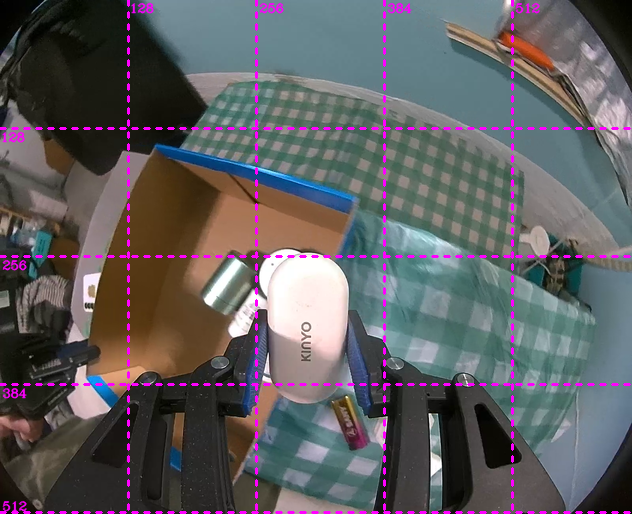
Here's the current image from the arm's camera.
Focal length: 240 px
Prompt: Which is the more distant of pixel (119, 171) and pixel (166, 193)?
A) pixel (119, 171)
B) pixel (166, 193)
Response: A

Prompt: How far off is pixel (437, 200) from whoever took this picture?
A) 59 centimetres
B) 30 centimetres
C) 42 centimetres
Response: A

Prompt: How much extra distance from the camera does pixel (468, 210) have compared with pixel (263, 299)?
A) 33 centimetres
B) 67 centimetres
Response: A

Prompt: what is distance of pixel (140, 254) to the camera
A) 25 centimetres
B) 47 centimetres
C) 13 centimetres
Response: A

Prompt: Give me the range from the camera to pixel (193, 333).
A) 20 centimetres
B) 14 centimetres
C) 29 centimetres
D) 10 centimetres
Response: C

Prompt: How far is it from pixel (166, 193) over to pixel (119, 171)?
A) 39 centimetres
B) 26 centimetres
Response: B

